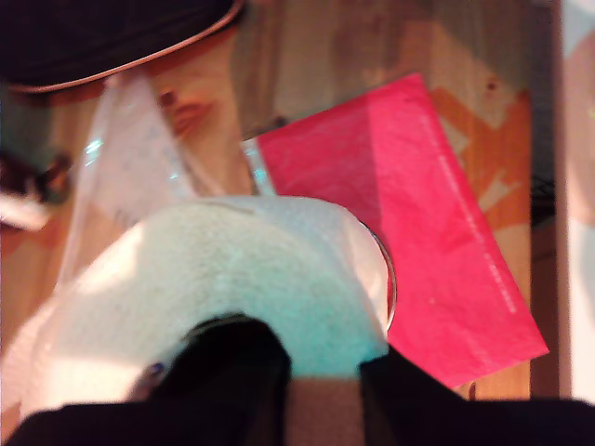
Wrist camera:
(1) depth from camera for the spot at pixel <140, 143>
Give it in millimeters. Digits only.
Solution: 397
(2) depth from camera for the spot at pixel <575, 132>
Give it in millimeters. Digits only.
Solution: 365
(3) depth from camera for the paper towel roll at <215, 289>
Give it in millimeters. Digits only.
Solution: 97
